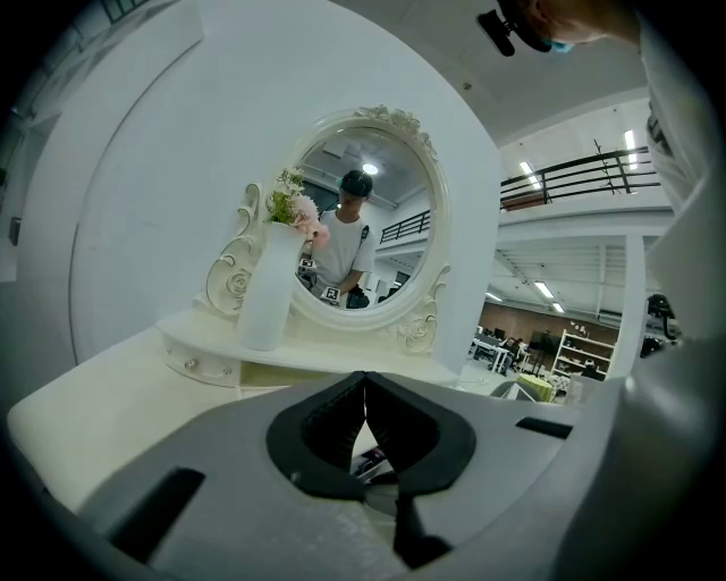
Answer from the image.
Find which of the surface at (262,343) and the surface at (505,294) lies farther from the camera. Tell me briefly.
The surface at (505,294) is further away.
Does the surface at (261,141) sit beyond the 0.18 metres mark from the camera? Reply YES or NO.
YES
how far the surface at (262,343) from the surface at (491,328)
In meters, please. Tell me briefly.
That's roughly 6.915 metres.
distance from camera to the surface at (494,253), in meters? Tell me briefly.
Estimated at 0.693 metres.
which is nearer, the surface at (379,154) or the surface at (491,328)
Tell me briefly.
Going with the surface at (379,154).
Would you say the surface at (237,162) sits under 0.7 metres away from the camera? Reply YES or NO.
YES
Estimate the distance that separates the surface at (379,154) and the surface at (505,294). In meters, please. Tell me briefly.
approx 6.153 metres
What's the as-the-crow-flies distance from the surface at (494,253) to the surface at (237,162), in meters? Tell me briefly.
~1.013 metres
